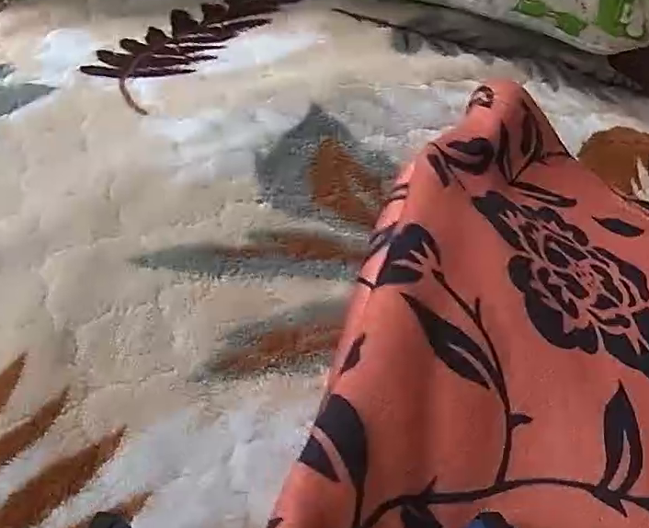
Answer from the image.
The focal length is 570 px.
[INFO] orange flowered cloth (x, y): (618, 405)
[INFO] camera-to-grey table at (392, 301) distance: No grey table visible.
